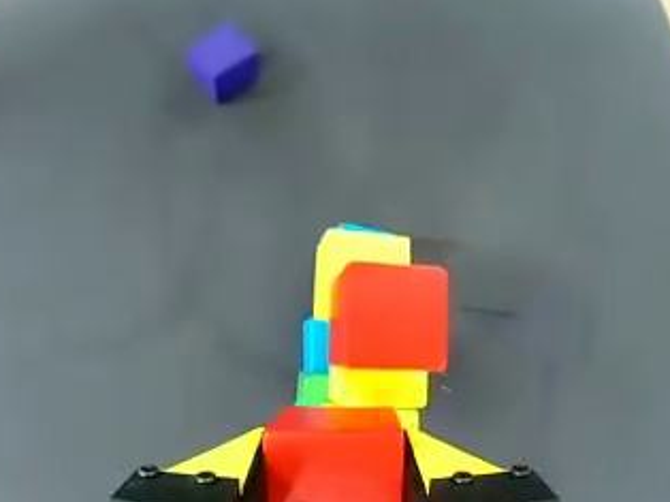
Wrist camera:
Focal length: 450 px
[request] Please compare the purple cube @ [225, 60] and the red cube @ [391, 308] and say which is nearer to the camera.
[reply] red cube
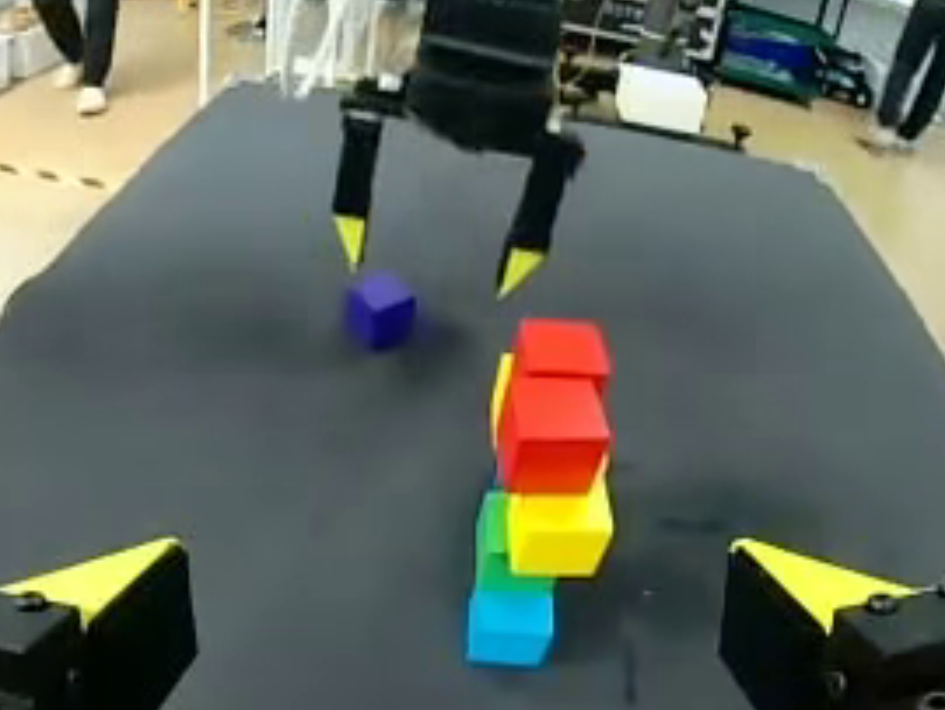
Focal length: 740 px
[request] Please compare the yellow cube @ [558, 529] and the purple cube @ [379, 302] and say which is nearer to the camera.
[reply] yellow cube
